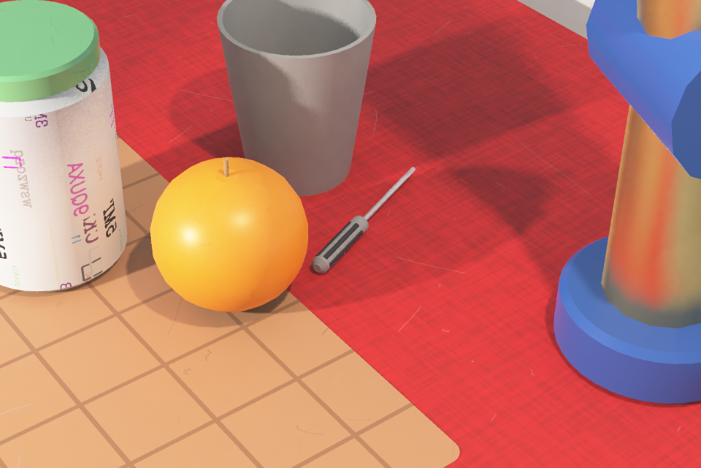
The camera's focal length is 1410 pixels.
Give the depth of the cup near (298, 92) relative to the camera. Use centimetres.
78.6
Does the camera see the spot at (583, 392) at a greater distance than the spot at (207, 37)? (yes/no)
No
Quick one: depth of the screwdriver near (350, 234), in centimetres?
79.9
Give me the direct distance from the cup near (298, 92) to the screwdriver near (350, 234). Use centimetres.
8.5
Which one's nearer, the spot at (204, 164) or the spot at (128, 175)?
spot at (204, 164)
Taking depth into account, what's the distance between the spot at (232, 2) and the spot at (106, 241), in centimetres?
16.2
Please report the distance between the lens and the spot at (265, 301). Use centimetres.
74.0
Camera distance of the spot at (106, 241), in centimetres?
76.7
